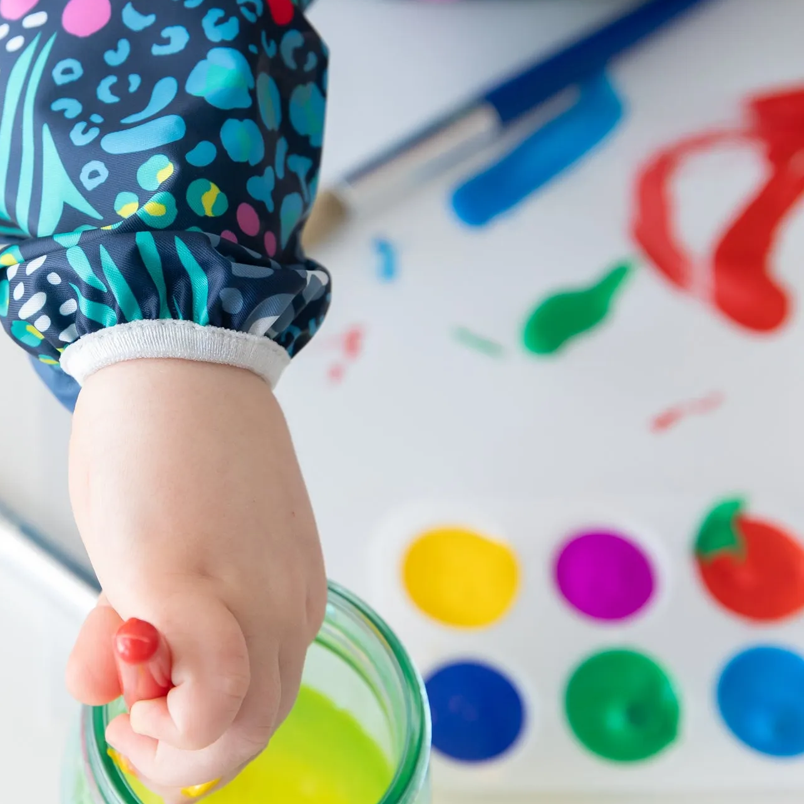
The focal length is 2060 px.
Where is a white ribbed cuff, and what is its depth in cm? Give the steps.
Pixel: (173, 347)
Endpoints: (67, 347), (288, 355)
Size in the image = √((288 - 67)² + (355 - 347)²) = 221 px
Actual size ≈ 4.8 cm
Depth = focal length × actual size / size in the image = 2060 × 4.8 / 221 = 44.7 cm
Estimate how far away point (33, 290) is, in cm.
45.9
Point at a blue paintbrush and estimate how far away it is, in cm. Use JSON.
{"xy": [507, 103], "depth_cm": 66.1}
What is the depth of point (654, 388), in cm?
61.0
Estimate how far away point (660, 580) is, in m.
0.574
